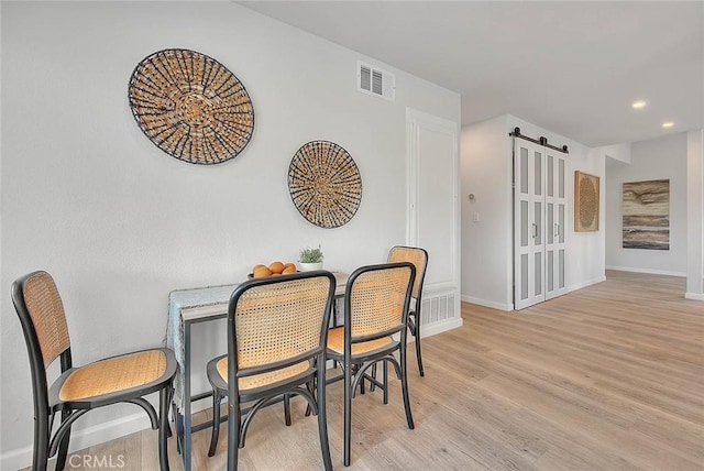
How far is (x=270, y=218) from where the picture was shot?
2.20 metres

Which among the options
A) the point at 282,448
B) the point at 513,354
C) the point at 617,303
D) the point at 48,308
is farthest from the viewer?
the point at 617,303

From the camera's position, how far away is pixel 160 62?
5.88 feet

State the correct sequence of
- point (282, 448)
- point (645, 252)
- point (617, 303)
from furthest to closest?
1. point (645, 252)
2. point (617, 303)
3. point (282, 448)

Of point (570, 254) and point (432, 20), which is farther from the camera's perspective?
point (570, 254)

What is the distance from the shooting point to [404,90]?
2979 millimetres

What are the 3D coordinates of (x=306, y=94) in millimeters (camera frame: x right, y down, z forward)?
(-341, -1055, 2367)

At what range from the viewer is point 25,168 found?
150 cm

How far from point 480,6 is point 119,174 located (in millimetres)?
2408

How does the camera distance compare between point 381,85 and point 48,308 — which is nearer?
point 48,308

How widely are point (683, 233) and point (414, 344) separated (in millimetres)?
6991

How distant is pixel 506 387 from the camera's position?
2.21 metres

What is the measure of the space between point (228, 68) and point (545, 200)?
4521mm

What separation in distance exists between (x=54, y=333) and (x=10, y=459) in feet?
2.47

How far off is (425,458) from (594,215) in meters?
6.08

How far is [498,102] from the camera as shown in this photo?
12.2 feet

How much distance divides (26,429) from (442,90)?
3.93 m

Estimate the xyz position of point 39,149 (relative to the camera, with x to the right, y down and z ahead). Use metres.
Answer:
(-1.51, -0.42, 1.53)

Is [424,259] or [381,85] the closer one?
[424,259]

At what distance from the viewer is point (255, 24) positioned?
2.14 m

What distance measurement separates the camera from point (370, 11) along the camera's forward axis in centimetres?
213

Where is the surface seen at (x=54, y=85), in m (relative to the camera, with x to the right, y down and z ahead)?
(-1.46, -0.74, 1.56)

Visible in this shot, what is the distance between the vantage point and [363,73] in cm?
270
